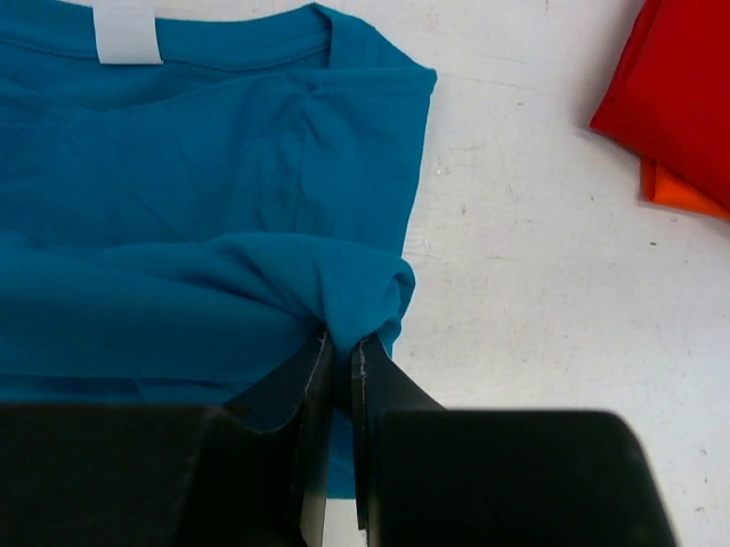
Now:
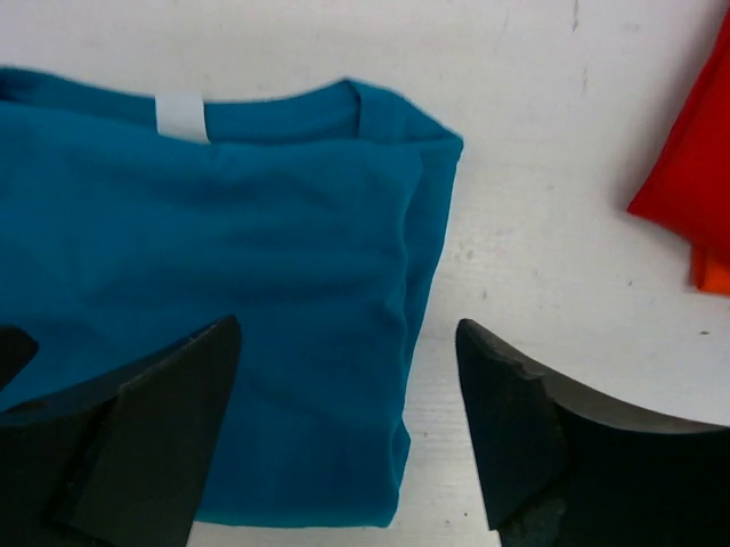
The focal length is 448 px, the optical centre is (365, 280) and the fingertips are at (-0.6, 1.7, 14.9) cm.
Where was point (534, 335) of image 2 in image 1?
[510, 250]
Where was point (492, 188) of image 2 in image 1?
[464, 104]
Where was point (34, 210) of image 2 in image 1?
out of view
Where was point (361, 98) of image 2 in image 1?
[332, 25]
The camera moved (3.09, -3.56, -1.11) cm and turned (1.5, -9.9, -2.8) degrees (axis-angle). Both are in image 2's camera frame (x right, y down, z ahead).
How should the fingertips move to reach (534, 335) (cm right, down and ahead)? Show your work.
Match in image 1: (510, 250)
Lens distortion: small
Without the rotation = (510, 250) rotated by (-1.5, 9.9, 2.8) degrees = (602, 270)
Disparity in x = 602 − 534 = 68 px
Pixels from centre = 602 − 365 = 237 px
Depth = (focal length × move right − pixels from centre × move ahead) / disparity = (448 × 3.09 − 237 × (-1.11)) / 68 = (1384.32 − (-263.07)) / 68 = 1647.39 / 68 = 24.2 cm
Right of the camera = (x − centre x) × depth / focal length = (534 − 365) × 24.2 / 448 = 9.1 cm
Down from the camera = (y − centre y) × depth / focal length = (335 − 280) × 24.2 / 448 = 3.0 cm
From the fingertips = (right, down, depth) − fingertips = (9.1, 3.0, 24.2) − (-0.6, 1.7, 14.9) = (9.7, 1.3, 9.3) cm
If I closed now, would that point be between the fingertips? no
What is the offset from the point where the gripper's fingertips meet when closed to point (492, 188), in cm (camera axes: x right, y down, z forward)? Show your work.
Match in image 1: (464, 104)
Lens distortion: small
Without the rotation = (464, 104) rotated by (-1.5, 9.9, 2.8) degrees = (557, 115)
Disparity in y = 115 − 188 = -73 px
Pixels from centre = 115 − 280 = -165 px
Depth = (focal length × move down − pixels from centre × move ahead) / disparity = (448 × (-3.56) − (-165) × (-1.11)) / (-73) = (-1594.88 − 183.15) / (-73) = -1778.03 / (-73) = 24.4 cm
Right of the camera = (x − centre x) × depth / focal length = (492 − 365) × 24.4 / 448 = 6.9 cm
Down from the camera = (y − centre y) × depth / focal length = (188 − 280) × 24.4 / 448 = -5.0 cm
From the fingertips = (right, down, depth) − fingertips = (6.9, -5.0, 24.4) − (-0.6, 1.7, 14.9) = (7.5, -6.7, 9.5) cm
If I closed now, would that point be between the fingertips? no
